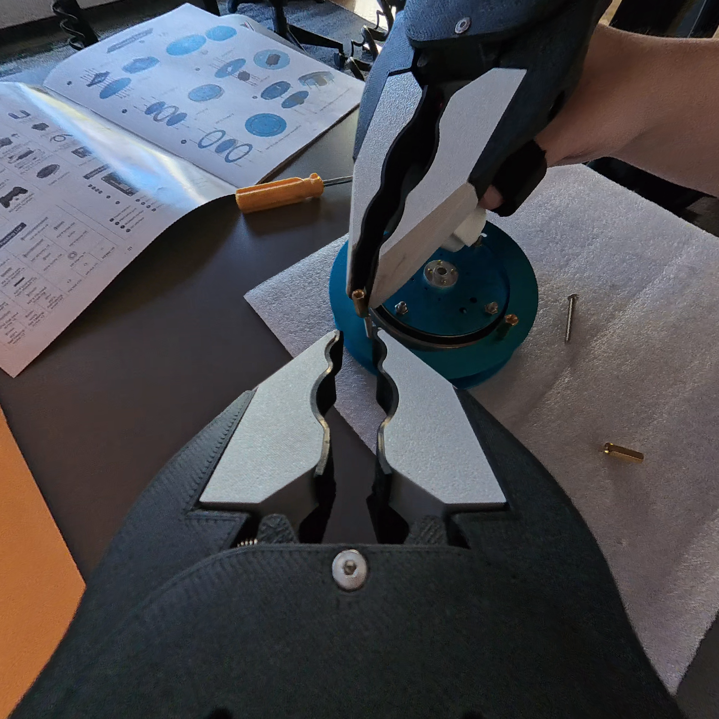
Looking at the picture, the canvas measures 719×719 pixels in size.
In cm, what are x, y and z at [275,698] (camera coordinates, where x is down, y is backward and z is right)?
(4.3, -3.8, -1.1)

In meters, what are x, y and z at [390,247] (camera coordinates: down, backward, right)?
(-0.049, -0.132, 0.013)

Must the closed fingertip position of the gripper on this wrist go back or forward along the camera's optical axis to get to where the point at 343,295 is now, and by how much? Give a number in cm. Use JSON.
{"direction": "forward", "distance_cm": 2.7}

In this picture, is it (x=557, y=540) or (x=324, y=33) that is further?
(x=324, y=33)

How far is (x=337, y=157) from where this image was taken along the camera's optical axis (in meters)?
0.28

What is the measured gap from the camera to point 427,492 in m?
0.07

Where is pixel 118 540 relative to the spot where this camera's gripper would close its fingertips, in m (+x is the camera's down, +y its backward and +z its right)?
(0.049, 0.094, -0.046)

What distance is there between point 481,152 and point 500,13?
0.163 ft

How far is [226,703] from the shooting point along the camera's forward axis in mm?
38

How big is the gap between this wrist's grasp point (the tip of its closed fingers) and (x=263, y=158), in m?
0.22

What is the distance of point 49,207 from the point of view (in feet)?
0.73

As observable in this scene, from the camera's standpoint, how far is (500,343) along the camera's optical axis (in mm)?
162

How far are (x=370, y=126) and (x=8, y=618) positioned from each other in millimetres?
270

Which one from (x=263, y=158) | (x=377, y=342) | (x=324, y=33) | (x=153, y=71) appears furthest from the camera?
(x=324, y=33)

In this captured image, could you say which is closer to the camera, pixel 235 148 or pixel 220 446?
pixel 220 446

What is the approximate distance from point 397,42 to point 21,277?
0.27 m

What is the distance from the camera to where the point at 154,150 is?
0.27m

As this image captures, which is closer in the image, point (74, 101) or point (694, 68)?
point (694, 68)

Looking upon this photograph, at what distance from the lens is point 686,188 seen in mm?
683

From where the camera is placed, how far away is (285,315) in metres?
0.20

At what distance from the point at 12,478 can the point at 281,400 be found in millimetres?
169

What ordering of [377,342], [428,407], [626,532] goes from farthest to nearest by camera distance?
[626,532]
[377,342]
[428,407]

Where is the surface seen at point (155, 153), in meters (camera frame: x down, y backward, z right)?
(-0.180, -0.264, -0.178)

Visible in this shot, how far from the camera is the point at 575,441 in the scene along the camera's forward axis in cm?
16.2

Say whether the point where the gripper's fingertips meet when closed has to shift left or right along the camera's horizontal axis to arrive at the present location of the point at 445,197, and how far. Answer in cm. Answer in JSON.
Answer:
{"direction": "right", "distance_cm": 3.5}

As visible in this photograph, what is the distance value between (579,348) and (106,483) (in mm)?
278

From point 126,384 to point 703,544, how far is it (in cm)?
31.0
